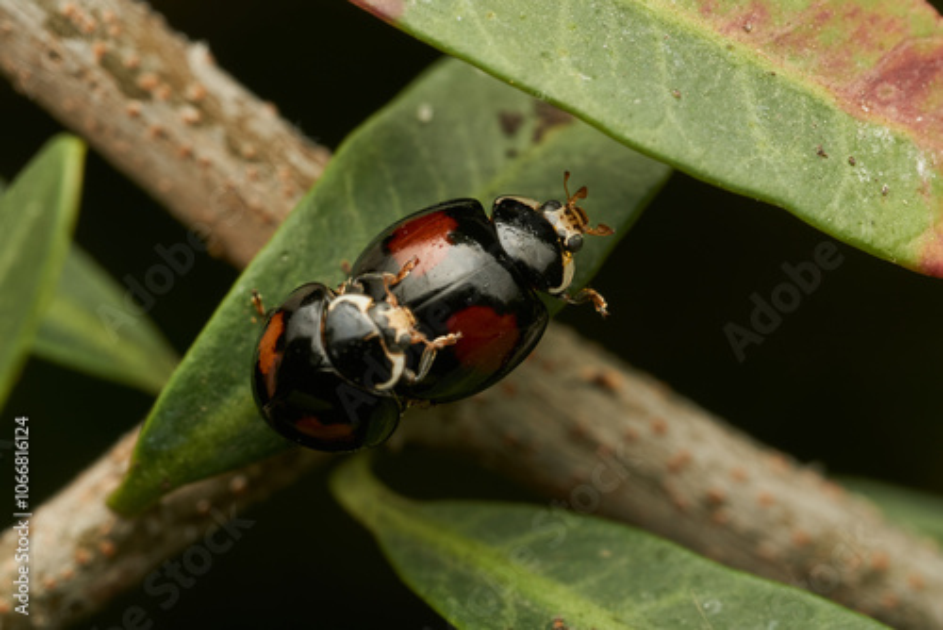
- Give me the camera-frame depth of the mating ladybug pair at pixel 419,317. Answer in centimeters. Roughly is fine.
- 3 cm.
